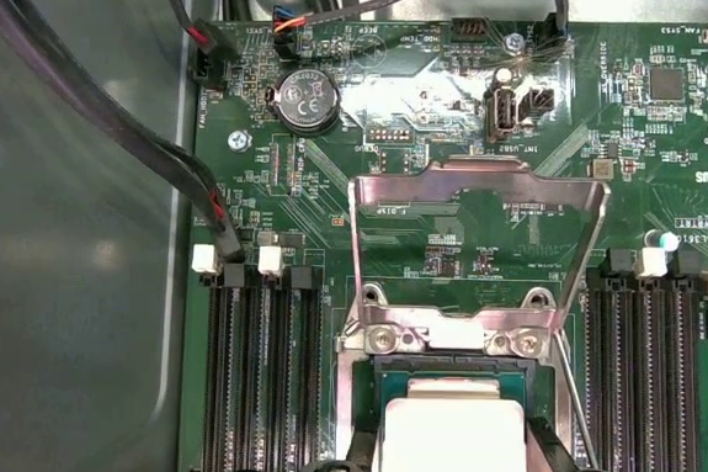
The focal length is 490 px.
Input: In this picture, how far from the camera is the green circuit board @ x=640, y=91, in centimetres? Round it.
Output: ~17 centimetres
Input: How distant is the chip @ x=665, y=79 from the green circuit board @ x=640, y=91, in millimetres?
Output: ~9 millimetres
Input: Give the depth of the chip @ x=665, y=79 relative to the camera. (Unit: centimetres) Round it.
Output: ~17 centimetres
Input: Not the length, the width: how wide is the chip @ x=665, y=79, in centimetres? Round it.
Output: ~1 centimetre
